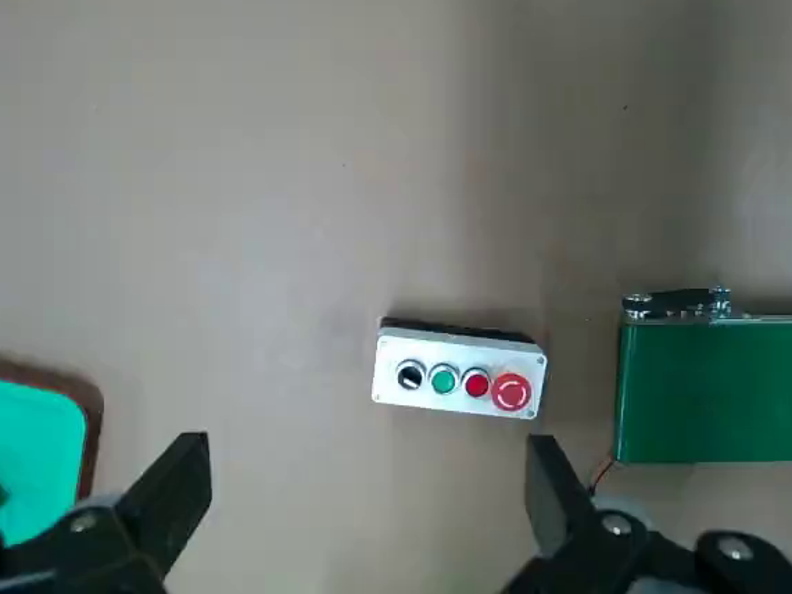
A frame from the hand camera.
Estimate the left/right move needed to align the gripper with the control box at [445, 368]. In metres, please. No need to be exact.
Right by 0.05 m.
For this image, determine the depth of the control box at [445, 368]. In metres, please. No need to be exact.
0.53 m.
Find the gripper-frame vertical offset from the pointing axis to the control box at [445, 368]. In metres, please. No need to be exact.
Down by 0.09 m.
